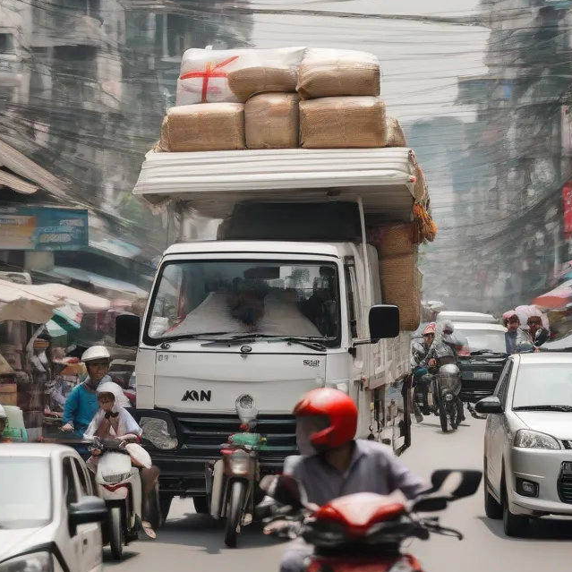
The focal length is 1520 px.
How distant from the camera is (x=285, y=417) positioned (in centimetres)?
1293

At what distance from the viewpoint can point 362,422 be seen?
1387cm

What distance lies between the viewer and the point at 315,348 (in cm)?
1307

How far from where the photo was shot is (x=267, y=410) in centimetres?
1294

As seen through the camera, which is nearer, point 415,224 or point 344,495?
point 344,495

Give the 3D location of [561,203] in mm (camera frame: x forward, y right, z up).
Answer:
(52682, 9605, 2869)

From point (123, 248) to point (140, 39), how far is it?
84.2 ft

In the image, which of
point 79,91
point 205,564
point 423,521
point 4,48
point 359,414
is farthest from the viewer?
point 79,91

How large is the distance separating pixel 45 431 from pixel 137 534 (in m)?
13.0

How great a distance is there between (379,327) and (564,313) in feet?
114

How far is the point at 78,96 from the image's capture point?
4542cm

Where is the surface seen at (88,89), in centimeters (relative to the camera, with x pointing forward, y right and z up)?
(4629, -604, 599)

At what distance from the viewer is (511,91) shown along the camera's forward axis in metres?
78.3

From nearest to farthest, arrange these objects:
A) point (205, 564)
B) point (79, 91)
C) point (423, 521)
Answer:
point (423, 521), point (205, 564), point (79, 91)

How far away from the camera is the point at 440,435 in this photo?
25158 millimetres

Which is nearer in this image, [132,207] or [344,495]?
[344,495]

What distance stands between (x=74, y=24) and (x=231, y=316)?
37.9 m

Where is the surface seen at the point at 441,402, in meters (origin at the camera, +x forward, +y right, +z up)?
(25.48, 2.62, -1.96)

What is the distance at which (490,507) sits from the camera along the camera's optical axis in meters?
14.3

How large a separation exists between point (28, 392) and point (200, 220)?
10.4 m

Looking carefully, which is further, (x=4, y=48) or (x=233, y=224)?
(x=4, y=48)

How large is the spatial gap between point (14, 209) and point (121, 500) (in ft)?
52.4

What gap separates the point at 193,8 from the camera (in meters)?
22.1
